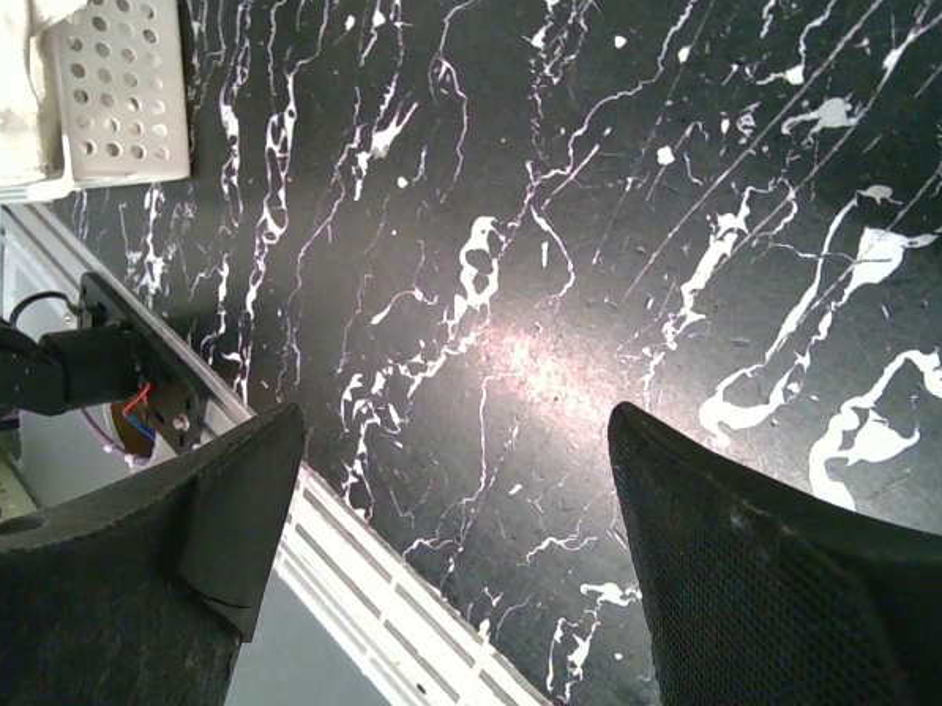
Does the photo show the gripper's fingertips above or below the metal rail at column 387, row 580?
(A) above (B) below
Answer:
A
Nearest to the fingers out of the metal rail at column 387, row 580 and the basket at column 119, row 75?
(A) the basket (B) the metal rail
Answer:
B
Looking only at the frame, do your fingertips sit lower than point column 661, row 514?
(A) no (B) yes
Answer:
A
